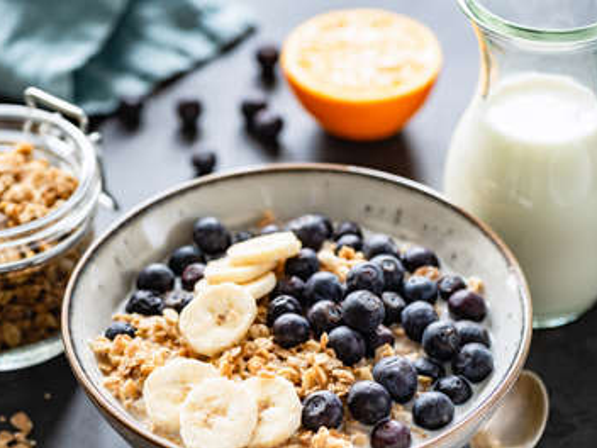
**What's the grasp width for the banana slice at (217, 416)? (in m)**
0.028 m

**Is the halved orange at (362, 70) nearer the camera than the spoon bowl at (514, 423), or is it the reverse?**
the spoon bowl

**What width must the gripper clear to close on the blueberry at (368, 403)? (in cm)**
1.4 cm

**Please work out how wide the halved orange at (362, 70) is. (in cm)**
7.2 cm

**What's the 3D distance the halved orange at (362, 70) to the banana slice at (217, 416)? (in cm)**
24.1 cm

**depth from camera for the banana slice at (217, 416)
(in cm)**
50.6 cm

